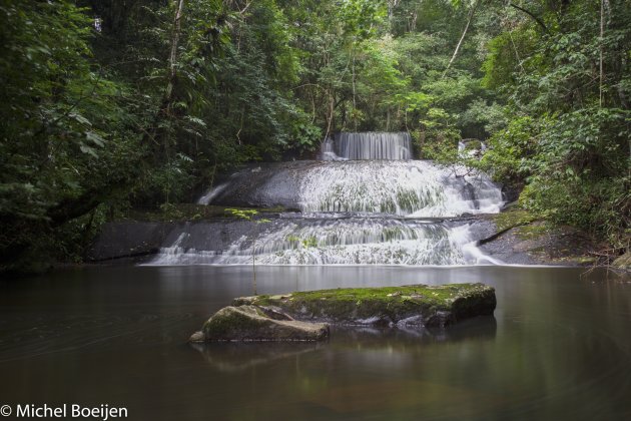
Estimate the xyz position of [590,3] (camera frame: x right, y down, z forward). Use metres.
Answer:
(5.56, -4.18, 9.76)

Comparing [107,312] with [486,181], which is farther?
[486,181]

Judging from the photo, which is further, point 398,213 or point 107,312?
point 398,213

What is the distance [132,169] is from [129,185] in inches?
14.3

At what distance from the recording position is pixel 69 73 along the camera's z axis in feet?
24.2

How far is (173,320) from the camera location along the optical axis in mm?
5219

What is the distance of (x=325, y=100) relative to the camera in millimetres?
24609

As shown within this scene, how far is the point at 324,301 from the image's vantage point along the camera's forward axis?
16.0 ft

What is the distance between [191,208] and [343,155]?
9.52 m

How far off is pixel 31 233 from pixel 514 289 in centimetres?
876

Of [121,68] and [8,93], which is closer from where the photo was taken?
[8,93]

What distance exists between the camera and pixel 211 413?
106 inches

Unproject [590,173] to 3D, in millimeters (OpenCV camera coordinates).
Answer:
(5375, -715, 9438)

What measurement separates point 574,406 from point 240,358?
7.35ft

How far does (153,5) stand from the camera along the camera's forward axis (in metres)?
14.4

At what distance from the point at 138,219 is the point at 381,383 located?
1293 centimetres

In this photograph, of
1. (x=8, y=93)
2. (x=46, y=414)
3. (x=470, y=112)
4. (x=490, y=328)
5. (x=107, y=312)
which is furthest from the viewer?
(x=470, y=112)

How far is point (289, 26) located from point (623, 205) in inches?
586

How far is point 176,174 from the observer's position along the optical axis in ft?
50.4

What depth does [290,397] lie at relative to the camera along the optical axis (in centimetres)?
290

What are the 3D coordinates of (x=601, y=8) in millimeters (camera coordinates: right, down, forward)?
(4952, -3495, 8359)

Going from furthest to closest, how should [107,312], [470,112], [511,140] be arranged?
1. [470,112]
2. [511,140]
3. [107,312]

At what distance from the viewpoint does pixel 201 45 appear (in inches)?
334
